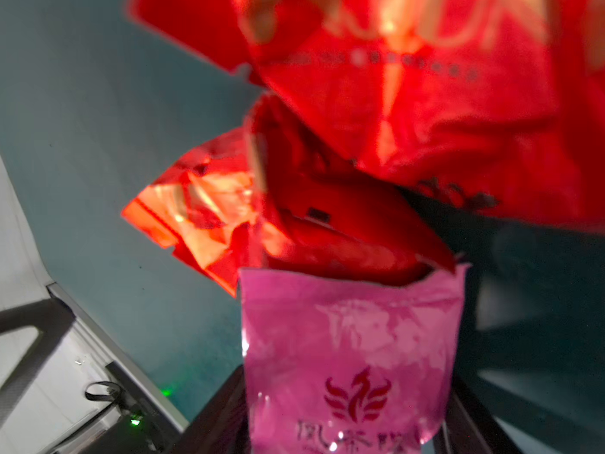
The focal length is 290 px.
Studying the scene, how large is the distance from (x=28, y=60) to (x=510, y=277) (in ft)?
1.111

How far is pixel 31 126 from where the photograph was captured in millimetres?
288

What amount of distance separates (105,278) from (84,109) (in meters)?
0.160

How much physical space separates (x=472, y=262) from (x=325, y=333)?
4.7 centimetres

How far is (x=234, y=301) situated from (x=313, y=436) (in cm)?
9.9

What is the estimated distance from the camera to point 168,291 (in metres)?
0.220

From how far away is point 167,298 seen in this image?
22.4 centimetres

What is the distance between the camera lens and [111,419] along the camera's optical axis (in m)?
0.345

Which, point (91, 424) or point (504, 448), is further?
point (91, 424)

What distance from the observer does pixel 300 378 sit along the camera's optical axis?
0.253ft

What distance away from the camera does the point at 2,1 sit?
23.4cm

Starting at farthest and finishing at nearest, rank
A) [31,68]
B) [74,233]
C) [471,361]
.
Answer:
[74,233], [31,68], [471,361]

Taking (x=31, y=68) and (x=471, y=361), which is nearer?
(x=471, y=361)

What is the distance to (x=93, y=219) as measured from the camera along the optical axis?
26.7 cm

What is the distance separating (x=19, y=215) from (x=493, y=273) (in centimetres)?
57.1

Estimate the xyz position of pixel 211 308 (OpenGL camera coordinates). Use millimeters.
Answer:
(-56, -47, -188)

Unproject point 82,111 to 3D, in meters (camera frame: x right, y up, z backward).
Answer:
(-0.146, 0.072, -0.207)

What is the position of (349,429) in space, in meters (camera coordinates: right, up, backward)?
(0.013, -0.050, -0.078)

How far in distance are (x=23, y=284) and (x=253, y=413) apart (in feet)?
1.837

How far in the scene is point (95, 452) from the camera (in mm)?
305

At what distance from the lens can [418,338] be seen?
73mm

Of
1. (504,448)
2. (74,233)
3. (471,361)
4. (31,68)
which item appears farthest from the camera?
(74,233)

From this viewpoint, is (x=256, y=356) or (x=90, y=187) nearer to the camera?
(x=256, y=356)
